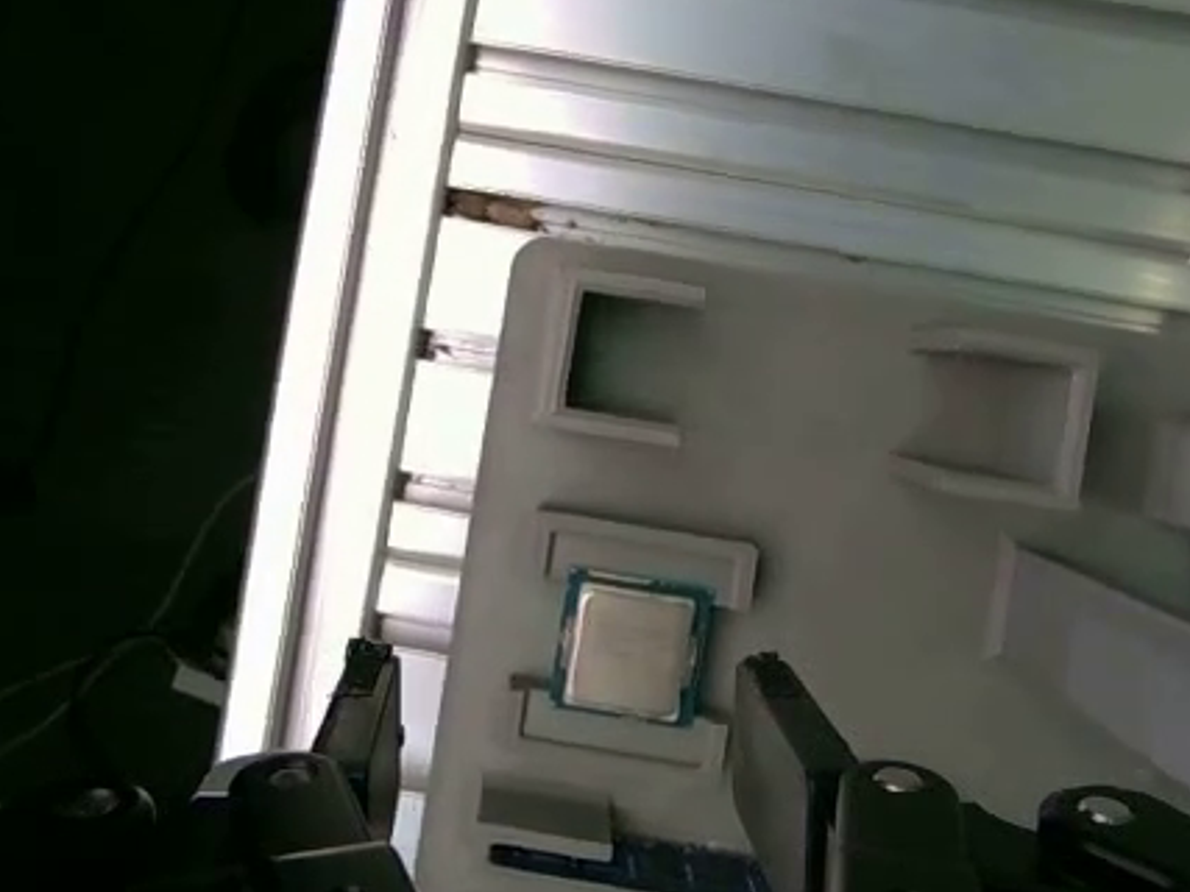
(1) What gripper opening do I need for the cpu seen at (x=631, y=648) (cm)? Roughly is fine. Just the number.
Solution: 4
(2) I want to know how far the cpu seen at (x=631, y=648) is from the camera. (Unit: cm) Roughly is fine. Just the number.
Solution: 28
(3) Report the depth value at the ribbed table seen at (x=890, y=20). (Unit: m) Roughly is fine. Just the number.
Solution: 0.30
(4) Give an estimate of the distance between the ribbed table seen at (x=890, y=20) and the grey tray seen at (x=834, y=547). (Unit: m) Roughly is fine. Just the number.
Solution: 0.14
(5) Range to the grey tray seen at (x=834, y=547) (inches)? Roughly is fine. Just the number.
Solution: 12
